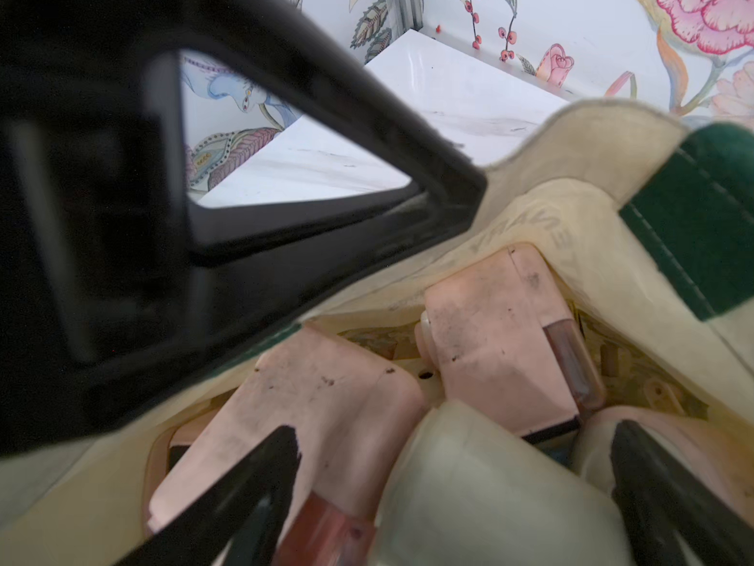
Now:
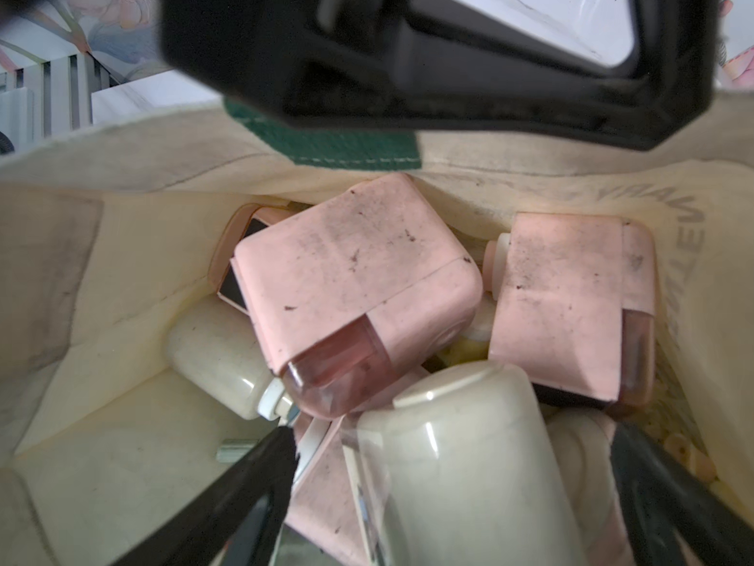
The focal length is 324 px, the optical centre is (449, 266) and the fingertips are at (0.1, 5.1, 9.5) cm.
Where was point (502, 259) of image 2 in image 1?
[430, 338]
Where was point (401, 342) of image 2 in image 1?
[360, 494]
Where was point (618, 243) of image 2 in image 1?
[513, 271]
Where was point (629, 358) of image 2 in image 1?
[570, 368]
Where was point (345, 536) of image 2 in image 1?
out of view
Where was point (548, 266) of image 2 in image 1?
[469, 324]
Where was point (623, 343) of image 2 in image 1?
[558, 358]
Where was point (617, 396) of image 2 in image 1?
[578, 410]
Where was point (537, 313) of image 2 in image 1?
[479, 374]
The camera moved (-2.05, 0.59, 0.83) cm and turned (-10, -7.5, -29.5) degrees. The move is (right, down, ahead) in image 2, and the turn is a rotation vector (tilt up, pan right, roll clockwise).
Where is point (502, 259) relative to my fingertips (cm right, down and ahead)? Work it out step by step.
Match in image 1: (430, 338)
Lens distortion: small
With the camera's turn undone = (430, 338) rotated by (10, 7.5, 29.5) degrees = (453, 275)
Disparity in x = 453 - 502 = -49 px
Pixels from centre = 453 - 449 = 4 px
Depth = (focal length * move right - pixels from centre * move ahead) / disparity = (324 * (-2.05) - 4 * 0.83) / (-49) = (-664.2 - 3.32) / (-49) = -667.52 / (-49) = 13.6 cm
Right of the camera = (x - centre x) * depth / focal length = (502 - 449) * 13.6 / 324 = 2.2 cm
Down from the camera = (y - centre y) * depth / focal length = (259 - 266) * 13.6 / 324 = -0.3 cm
Offset = (right, down, depth) - fingertips = (2.2, -0.3, 13.6) - (0.1, 5.1, 9.5) = (2.1, -5.4, 4.1) cm
Between the fingers? no
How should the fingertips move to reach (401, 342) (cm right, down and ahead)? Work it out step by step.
Match in image 1: (360, 494)
Lens distortion: small, but non-square pixels can throw off triangulation
Estimated depth ≈ 10.7 cm
Right of the camera ≈ -1.6 cm
Down from the camera ≈ 2.3 cm
Offset = (right, down, depth) - fingertips = (-1.6, 2.3, 10.7) - (0.1, 5.1, 9.5) = (-1.7, -2.8, 1.2) cm
Between the fingers? no
